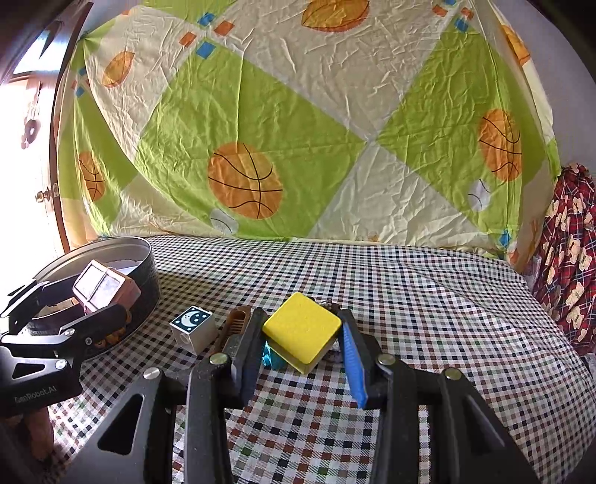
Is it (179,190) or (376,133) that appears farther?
(179,190)

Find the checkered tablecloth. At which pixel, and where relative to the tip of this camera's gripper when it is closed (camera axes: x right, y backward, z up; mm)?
[410, 298], offset (153, -163, -22)

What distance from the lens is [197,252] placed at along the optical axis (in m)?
0.431

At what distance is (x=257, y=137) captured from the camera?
0.376 meters

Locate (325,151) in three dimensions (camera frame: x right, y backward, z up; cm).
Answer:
(4.4, -37.9, 18.9)

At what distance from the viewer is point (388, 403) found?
5.5 cm

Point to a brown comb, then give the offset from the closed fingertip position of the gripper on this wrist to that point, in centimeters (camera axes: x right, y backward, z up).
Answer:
[233,326], offset (-7.2, -9.8, -3.8)

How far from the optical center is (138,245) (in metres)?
0.330

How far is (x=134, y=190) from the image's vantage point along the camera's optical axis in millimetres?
463

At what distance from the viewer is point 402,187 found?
1.271 feet

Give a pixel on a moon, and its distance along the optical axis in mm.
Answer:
(194,328), 194 mm

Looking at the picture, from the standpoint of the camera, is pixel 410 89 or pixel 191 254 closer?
pixel 410 89

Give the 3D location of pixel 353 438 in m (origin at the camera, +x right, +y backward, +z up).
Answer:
(0.039, -0.126, -0.134)

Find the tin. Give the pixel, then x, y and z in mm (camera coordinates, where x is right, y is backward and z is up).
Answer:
(145, 268), at (-197, -243, -16)

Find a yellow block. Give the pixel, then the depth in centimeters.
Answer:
(302,326), 10.3 centimeters

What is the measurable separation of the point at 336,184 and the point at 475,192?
0.964 ft

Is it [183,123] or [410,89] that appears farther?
[183,123]

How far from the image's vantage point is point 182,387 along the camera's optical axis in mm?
64

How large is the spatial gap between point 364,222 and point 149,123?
52.9 cm

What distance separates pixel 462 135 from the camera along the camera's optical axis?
316mm

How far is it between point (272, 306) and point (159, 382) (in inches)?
8.84

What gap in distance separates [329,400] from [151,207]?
568 millimetres
